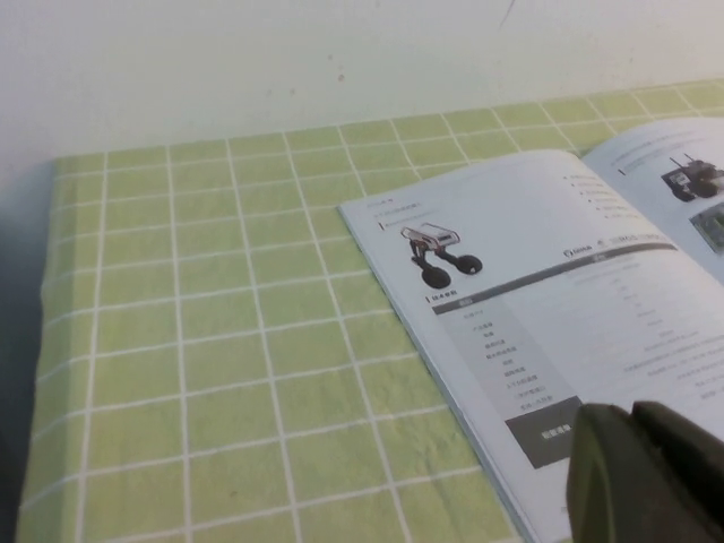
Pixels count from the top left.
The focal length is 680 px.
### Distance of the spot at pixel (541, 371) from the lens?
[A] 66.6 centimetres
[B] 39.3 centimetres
B

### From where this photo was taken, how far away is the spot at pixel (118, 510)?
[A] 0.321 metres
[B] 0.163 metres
A

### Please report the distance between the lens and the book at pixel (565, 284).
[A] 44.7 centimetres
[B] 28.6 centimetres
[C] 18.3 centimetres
A

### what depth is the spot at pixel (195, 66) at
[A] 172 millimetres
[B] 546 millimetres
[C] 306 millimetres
B

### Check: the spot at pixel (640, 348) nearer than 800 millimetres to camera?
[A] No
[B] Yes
B

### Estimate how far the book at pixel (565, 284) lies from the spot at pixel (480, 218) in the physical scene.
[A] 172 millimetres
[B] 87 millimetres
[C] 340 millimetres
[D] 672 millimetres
B

